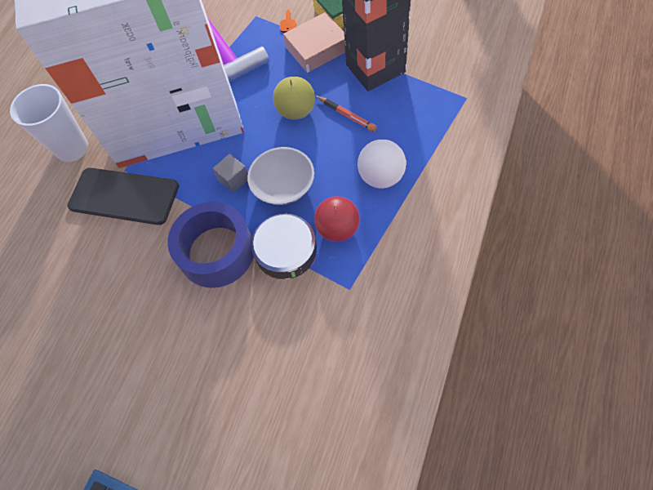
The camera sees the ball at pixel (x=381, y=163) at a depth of 739 millimeters.
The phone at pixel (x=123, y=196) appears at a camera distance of 813 millimeters.
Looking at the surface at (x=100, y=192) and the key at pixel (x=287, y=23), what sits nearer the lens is the surface at (x=100, y=192).
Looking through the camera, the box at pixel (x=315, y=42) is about 887 millimeters away.
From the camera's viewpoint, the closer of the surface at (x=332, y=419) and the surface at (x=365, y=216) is the surface at (x=332, y=419).
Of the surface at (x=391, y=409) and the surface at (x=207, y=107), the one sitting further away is the surface at (x=207, y=107).
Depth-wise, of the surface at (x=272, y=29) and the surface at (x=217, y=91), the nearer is the surface at (x=217, y=91).
